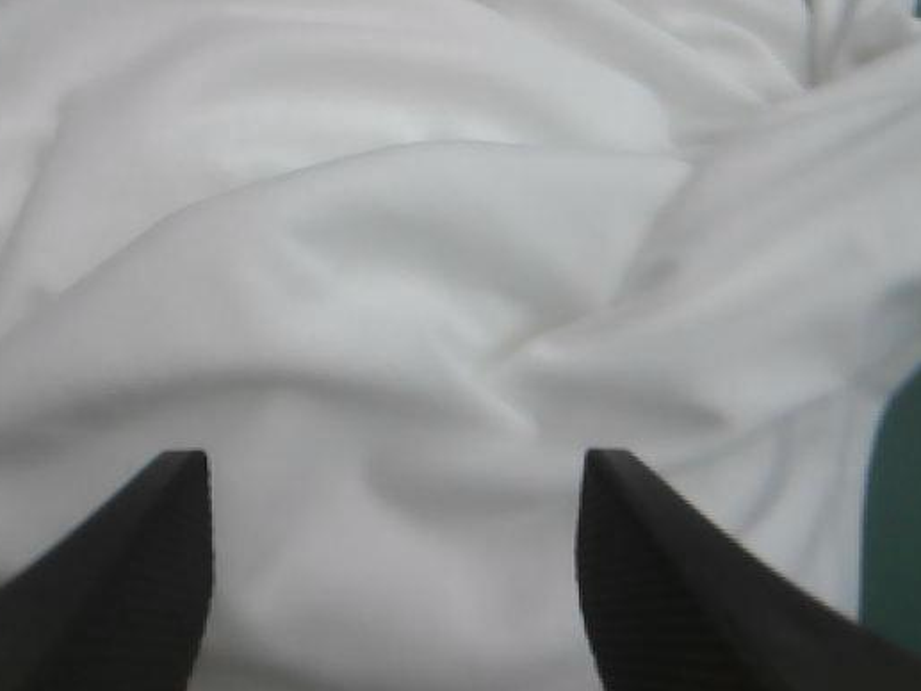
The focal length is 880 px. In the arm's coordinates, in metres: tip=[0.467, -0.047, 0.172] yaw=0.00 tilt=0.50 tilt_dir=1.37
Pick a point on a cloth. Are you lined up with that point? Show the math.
Cloth: at (109, 180)
Spot straight below the gripper: (366, 469)
Offset right in the image ≈ -0.056 m
Offset up in the image ≈ 0.066 m
Image right, in the arm's axes = (cos(yaw), sin(yaw)) = (cos(0.00), sin(0.00)) = (1.000, 0.000)
Image up, in the arm's axes = (-sin(yaw), cos(yaw)) = (0.000, 1.000)
Move = offset right * image right + offset up * image up = -0.056 * (1.000, 0.000) + 0.066 * (0.000, 1.000) = (-0.056, 0.066) m
Target = tip + move = (0.467, -0.047) + (-0.056, 0.066) = (0.411, 0.019) m
Distance to move = sqrt((-0.056)^2 + 0.066^2) = 0.087 m
Lined up (within 0.02 m)? 0.087 >= 0.02, so no
